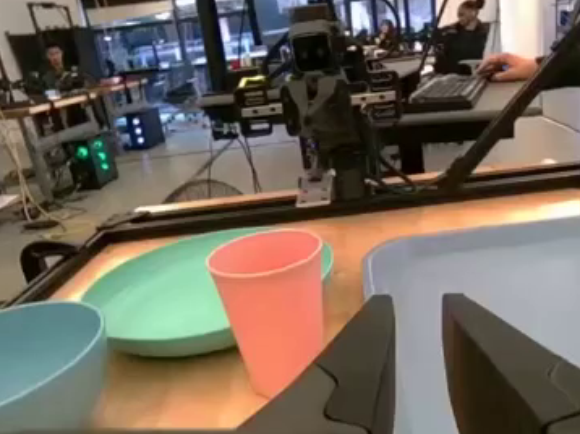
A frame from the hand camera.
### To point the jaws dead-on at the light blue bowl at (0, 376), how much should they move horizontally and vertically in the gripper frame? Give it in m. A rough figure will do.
left by 0.28, then down by 0.19

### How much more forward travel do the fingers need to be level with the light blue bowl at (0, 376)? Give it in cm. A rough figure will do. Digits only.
23

